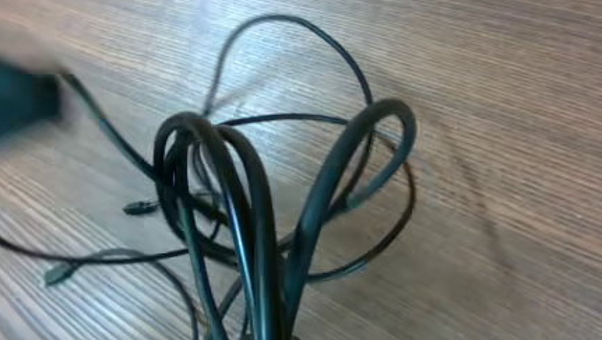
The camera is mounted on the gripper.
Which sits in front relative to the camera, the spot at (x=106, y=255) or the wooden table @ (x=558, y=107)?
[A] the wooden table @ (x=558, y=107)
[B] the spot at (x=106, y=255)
[A]
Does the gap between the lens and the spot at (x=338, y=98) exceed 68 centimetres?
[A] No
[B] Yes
[A]
